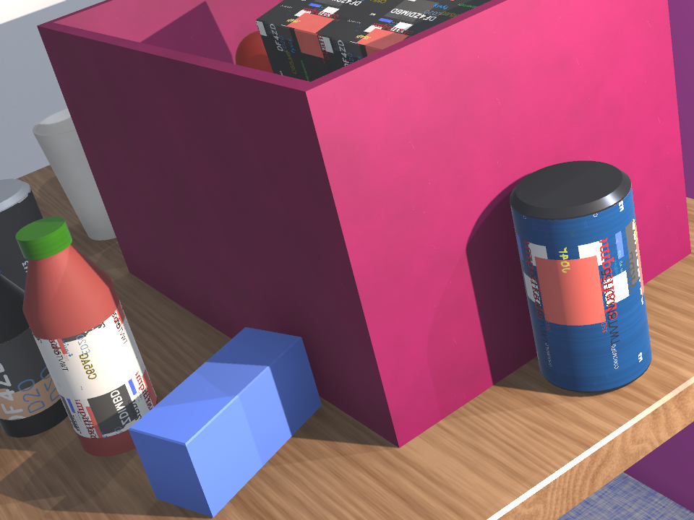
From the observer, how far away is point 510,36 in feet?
1.882

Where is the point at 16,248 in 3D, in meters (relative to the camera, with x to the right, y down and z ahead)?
(-0.244, -0.009, 0.778)

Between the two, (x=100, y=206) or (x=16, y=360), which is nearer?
(x=16, y=360)

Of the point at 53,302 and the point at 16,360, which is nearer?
the point at 53,302

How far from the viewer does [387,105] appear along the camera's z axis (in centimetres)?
53.8

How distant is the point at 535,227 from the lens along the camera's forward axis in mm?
565

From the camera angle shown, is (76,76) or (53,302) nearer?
(53,302)

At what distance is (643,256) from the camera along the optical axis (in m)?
0.690

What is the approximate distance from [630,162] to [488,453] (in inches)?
8.22

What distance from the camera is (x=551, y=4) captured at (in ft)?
1.921

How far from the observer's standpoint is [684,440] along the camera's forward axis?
4.999 feet

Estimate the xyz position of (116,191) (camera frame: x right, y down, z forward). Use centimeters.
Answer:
(-18.2, -5.4, 83.0)

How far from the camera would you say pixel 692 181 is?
1.282 m

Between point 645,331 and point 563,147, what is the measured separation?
0.117 metres

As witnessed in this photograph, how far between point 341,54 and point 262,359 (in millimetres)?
194

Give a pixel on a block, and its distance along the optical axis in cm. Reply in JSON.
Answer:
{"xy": [226, 419], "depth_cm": 59.1}

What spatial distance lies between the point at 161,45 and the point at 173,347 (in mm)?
254

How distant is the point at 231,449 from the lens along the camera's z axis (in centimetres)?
59.6
